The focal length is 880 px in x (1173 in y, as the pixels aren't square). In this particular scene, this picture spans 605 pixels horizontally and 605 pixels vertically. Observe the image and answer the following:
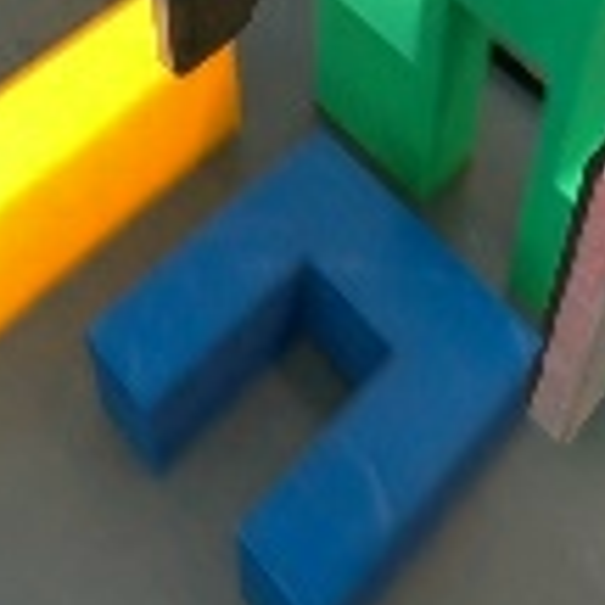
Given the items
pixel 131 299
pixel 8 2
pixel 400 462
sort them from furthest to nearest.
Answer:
pixel 8 2 > pixel 131 299 > pixel 400 462

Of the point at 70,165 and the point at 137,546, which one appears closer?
the point at 137,546

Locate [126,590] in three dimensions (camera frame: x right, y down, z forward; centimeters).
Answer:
(-5.2, 6.4, 25.8)

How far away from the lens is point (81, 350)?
300 millimetres

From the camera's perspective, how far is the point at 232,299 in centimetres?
27.3

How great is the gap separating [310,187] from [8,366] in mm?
111

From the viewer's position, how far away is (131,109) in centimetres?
30.5

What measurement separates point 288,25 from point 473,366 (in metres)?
0.171

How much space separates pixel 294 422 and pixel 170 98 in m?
0.100

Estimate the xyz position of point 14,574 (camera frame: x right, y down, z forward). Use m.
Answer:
(-0.086, 0.061, 0.260)

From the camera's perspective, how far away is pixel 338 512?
238 mm

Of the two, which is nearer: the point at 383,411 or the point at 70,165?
the point at 383,411

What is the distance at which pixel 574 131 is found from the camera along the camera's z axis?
26.7 cm

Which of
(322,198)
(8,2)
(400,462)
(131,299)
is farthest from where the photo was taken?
(8,2)

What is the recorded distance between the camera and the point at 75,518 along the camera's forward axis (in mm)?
269

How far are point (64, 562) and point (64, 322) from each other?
0.229 feet

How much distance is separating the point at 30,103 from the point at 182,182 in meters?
0.061

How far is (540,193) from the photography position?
0.934 ft

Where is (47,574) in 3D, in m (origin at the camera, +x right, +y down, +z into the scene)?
(-0.076, 0.061, 0.260)

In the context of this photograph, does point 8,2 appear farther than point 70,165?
Yes

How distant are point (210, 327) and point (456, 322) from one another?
0.247 ft

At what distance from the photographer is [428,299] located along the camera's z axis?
0.895 feet

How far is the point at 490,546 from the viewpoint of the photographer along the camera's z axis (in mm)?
266
